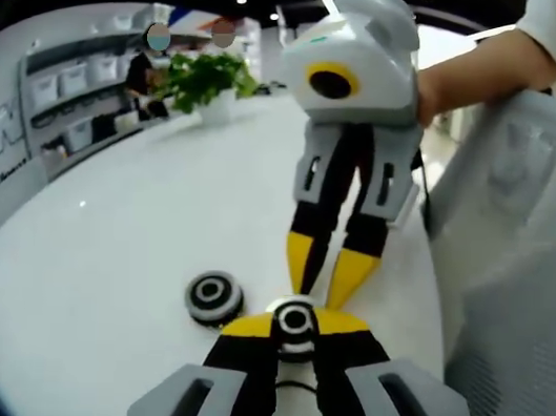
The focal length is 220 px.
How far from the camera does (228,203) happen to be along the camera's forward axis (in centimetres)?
27.9

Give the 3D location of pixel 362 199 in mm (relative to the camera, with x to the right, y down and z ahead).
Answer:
(51, -5, 129)

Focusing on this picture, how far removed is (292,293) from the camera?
15.8 centimetres

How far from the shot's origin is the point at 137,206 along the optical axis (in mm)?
296

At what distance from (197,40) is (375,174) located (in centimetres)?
347.9

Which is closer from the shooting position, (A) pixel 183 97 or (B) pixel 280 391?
(B) pixel 280 391

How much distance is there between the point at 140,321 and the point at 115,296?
0.05 m

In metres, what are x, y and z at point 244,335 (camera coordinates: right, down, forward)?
(-0.014, 0.053, 0.081)

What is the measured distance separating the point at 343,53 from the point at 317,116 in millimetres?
58

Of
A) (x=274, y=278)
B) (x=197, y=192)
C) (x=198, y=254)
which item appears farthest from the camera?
(x=197, y=192)

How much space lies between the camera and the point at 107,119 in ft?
5.44

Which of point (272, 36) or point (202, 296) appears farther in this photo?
point (272, 36)

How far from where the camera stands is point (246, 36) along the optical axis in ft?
10.53

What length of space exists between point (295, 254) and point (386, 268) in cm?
8.5

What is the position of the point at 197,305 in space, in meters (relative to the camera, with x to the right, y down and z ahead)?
(-0.055, 0.065, 0.133)

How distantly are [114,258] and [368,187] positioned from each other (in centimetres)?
26.0

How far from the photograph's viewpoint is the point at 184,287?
168mm

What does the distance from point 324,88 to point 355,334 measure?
11.8 cm

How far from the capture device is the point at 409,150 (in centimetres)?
11.2

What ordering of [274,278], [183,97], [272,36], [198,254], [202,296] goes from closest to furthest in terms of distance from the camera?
[202,296] < [274,278] < [198,254] < [183,97] < [272,36]

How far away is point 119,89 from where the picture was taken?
1.84m

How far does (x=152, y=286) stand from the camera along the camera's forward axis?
0.554ft

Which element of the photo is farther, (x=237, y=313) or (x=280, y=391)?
(x=237, y=313)
